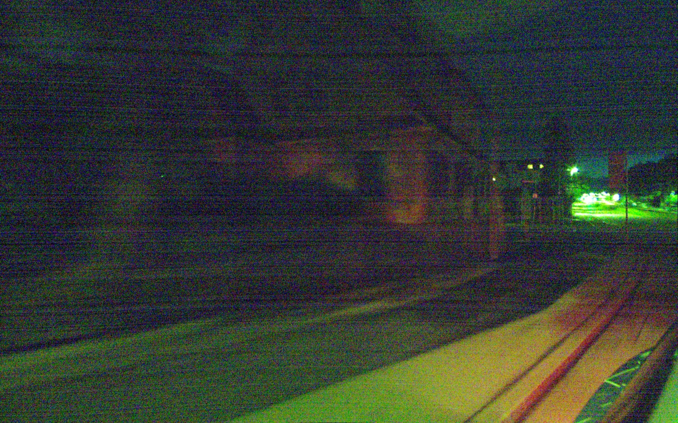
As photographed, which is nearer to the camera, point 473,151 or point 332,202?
point 332,202

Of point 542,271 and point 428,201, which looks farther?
point 428,201

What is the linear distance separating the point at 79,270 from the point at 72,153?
9.91ft

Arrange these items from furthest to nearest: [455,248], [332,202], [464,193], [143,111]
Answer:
1. [464,193]
2. [332,202]
3. [455,248]
4. [143,111]

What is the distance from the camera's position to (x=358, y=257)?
7.19m

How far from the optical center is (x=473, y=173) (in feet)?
62.9

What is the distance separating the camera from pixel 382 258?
7.35 m

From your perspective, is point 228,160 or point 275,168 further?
point 275,168

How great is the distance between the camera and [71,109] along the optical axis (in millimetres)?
6387

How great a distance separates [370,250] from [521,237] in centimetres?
1234

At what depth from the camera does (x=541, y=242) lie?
14.5 m

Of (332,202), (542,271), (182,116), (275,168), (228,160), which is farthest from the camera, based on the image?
(275,168)

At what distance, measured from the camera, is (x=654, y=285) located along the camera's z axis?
7.16m

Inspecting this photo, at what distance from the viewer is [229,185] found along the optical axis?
39.5 feet

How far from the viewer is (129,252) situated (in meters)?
5.74

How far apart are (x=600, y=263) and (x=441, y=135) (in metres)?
6.23

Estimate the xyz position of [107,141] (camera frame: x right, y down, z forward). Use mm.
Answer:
(-3464, -969, 5348)

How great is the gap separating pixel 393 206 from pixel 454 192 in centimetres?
434

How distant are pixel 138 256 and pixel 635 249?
15.7m

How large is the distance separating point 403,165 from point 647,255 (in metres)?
8.05

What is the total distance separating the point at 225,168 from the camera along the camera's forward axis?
14.5 m

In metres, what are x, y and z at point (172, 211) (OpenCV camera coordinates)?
(-6.89, 0.18, 14.88)

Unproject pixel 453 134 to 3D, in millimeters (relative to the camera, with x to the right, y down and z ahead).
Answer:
(4551, -2666, 13361)
